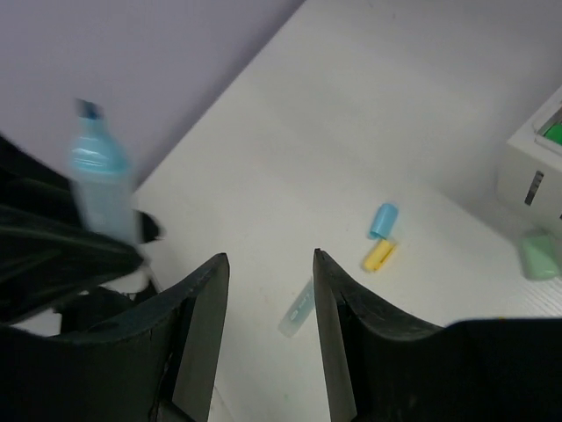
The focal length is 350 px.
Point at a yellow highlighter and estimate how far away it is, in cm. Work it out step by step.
Position in the image: (381, 252)
Endpoints: (366, 270), (390, 241)
Apparent size = sqrt((390 - 366)**2 + (270 - 241)**2) = 38 px
Real size ~ 4.3 cm
Distance = focal length * real size / apparent size = 350 * 4.3 / 38 = 39.6 cm
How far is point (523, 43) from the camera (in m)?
0.42
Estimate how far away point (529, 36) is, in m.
0.42
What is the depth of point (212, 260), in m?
0.13
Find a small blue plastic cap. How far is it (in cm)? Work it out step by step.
Position in the image: (387, 214)
Endpoints: (377, 237), (391, 204)
Apparent size = sqrt((391 - 377)**2 + (237 - 204)**2) = 36 px
Real size ~ 4.2 cm
Distance = focal length * real size / apparent size = 350 * 4.2 / 36 = 40.8 cm
